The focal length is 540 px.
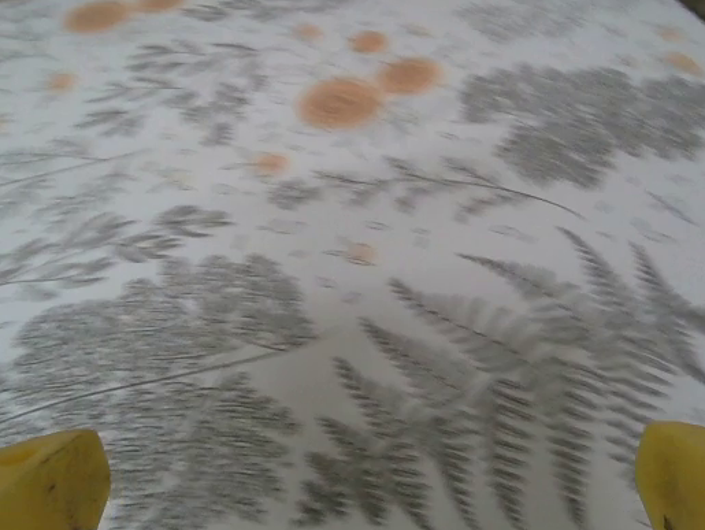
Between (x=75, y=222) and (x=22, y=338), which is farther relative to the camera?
(x=75, y=222)

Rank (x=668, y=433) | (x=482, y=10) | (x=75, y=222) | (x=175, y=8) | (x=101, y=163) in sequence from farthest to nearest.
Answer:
(x=175, y=8), (x=482, y=10), (x=101, y=163), (x=75, y=222), (x=668, y=433)

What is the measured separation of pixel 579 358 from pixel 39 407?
18.4 centimetres

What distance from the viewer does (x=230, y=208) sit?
0.230m

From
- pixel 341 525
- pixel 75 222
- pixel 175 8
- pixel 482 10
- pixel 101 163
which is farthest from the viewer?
pixel 175 8

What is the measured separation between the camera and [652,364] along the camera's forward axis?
0.177 m

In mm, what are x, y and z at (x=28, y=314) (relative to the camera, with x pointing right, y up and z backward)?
(-123, -19, -205)

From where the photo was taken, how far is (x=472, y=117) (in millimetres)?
254

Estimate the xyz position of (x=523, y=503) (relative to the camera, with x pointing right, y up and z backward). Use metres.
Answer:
(0.050, -0.069, -0.156)

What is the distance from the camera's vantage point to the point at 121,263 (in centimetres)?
21.6

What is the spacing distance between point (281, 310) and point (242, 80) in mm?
146

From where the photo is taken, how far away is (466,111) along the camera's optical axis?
257mm

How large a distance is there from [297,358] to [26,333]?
0.338 ft

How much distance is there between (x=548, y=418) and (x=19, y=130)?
277mm

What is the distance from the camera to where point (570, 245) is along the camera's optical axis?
0.679 feet

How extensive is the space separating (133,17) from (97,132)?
0.356ft

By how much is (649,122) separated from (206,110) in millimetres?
216

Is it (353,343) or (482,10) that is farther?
(482,10)

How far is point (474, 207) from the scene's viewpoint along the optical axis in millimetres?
221

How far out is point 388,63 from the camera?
0.931ft

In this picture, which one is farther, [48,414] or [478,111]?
[478,111]

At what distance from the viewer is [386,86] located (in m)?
0.272

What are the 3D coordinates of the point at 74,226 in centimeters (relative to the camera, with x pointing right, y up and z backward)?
(-11.9, 1.7, -23.0)
